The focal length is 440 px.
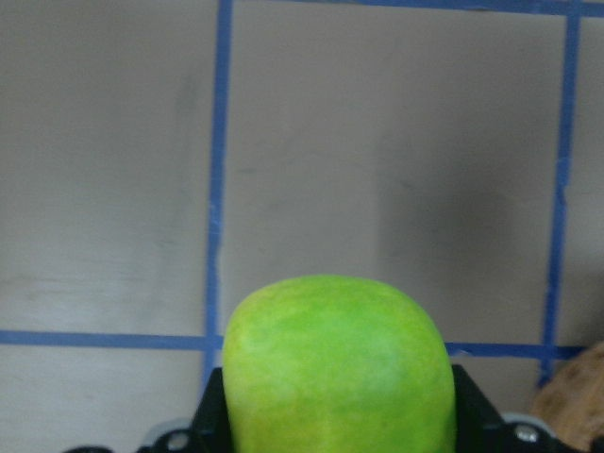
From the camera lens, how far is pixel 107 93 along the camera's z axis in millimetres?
291

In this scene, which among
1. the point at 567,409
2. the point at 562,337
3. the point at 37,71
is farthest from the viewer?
the point at 562,337

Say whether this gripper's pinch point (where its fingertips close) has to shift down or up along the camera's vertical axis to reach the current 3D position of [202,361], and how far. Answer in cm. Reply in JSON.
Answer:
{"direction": "down", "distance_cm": 3.6}

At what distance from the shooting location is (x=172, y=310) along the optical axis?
300 millimetres

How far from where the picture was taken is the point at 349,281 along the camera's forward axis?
0.589 ft

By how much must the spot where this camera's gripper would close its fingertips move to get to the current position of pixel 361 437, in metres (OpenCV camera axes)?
(0.006, 0.007, -0.022)

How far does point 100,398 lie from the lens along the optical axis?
30.2 centimetres

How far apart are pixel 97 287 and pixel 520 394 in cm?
30.7

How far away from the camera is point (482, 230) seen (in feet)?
1.00

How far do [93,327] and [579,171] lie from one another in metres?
0.35

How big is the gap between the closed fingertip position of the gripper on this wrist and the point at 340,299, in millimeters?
32

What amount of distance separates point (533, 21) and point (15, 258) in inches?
15.29

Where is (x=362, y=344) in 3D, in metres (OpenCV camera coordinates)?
(0.019, 0.042, 0.150)

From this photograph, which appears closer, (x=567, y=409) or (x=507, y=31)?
(x=567, y=409)

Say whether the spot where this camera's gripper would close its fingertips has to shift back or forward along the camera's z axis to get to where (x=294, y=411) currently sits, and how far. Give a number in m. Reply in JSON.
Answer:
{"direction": "back", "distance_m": 0.019}

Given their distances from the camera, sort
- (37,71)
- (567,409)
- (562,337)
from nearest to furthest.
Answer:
(567,409)
(37,71)
(562,337)

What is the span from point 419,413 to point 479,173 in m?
0.21

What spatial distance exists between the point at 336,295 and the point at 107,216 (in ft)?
0.65

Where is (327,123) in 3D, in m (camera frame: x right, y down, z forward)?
(0.014, -0.068, 0.297)

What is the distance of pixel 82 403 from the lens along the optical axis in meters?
0.30

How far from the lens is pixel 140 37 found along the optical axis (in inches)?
11.38

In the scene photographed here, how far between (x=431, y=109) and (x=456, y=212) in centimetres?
7.3

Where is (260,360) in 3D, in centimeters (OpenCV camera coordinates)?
(-1.6, 4.7, 14.9)

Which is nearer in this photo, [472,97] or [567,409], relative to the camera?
[567,409]

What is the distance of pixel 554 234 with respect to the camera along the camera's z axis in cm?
30.6

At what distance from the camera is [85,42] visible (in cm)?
28.8

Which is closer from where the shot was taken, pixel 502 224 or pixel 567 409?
pixel 567 409
